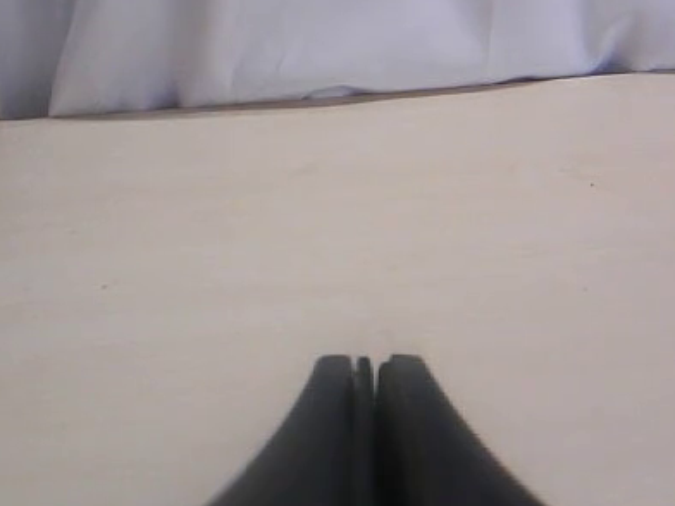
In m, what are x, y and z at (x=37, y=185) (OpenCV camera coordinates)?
(-0.203, -0.046, 0.588)

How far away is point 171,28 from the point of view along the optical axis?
64.1 centimetres

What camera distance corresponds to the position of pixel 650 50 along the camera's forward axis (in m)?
0.677

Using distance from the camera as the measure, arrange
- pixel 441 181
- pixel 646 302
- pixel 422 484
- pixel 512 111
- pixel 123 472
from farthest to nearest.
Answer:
pixel 512 111 → pixel 441 181 → pixel 646 302 → pixel 123 472 → pixel 422 484

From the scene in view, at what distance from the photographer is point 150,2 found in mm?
625

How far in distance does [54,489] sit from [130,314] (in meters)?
0.117

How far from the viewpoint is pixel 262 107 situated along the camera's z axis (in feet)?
2.206

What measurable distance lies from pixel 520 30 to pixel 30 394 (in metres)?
0.447

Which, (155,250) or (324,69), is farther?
(324,69)

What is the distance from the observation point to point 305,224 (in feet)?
1.705

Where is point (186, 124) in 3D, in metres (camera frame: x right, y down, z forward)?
(-0.115, -0.098, 0.653)

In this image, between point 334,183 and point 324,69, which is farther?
point 324,69

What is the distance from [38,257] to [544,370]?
30.0cm

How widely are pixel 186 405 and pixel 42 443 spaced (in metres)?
0.062

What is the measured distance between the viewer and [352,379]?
0.351 feet

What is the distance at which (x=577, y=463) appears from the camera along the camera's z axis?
1.143ft

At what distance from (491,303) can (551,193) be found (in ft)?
0.407

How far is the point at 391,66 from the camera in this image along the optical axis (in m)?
0.661

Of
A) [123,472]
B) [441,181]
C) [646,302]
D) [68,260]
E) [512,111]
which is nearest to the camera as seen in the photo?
[123,472]

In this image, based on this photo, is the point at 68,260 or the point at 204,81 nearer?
the point at 68,260

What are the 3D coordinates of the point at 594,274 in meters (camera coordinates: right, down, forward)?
(0.140, 0.012, 0.456)

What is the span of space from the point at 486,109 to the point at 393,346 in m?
0.292

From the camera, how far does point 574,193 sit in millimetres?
529
